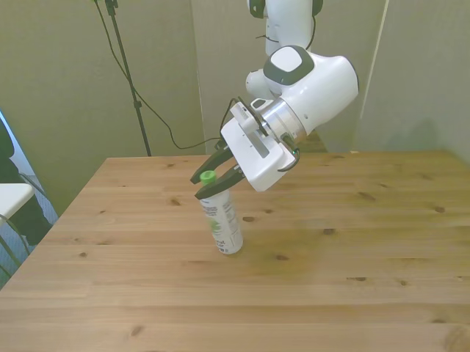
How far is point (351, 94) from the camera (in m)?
0.478
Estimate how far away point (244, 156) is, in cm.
49.2
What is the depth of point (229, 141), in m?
0.548
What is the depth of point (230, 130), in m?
0.569
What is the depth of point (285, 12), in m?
0.625
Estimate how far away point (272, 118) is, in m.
0.481
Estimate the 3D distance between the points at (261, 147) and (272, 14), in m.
0.352
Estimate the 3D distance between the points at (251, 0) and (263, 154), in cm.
54.3
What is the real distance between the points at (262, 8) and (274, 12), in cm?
17.6
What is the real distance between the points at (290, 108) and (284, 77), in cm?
6.1
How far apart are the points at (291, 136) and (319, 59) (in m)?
0.147
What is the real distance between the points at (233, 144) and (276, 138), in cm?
8.8
